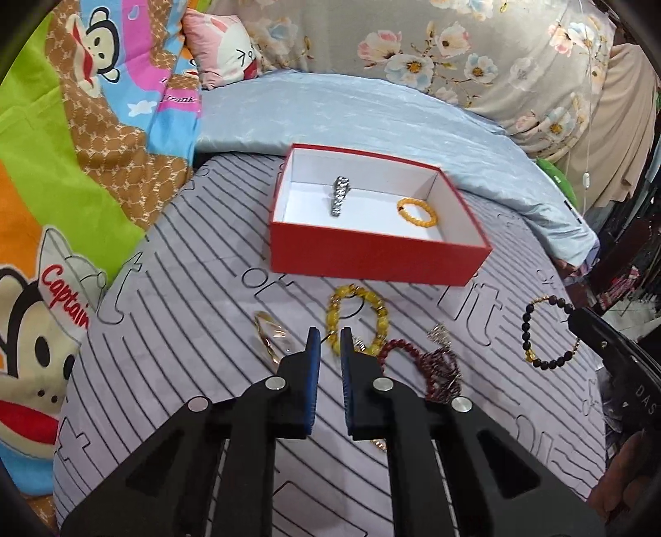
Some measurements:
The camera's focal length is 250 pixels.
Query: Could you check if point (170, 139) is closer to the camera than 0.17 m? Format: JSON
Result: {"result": false}
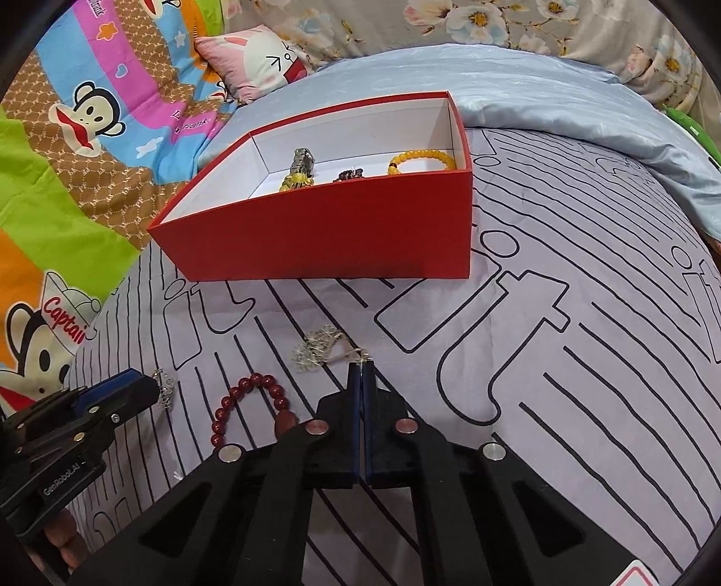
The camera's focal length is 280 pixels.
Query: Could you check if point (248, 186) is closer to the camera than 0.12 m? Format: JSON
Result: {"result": false}
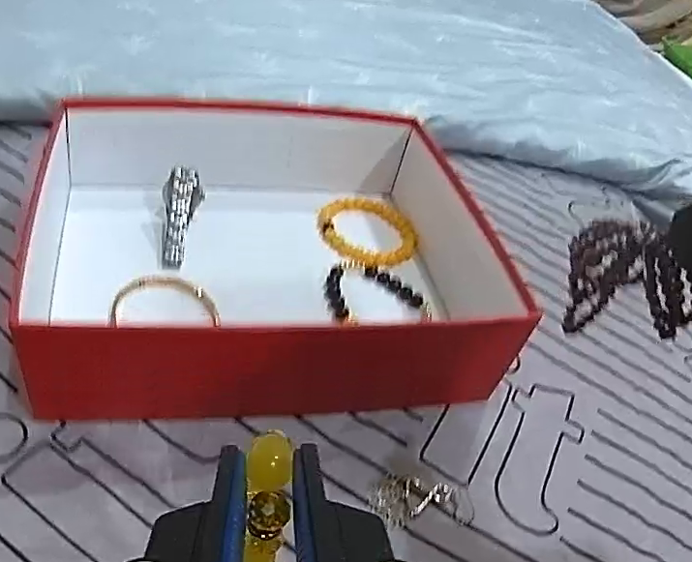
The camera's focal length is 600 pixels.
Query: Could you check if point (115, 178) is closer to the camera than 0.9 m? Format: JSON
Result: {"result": true}
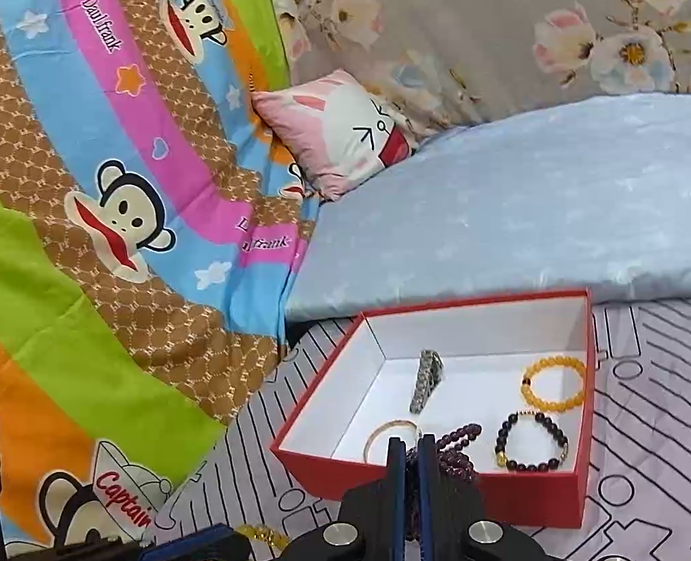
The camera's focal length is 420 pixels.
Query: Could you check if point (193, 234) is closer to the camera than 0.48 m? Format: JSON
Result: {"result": false}
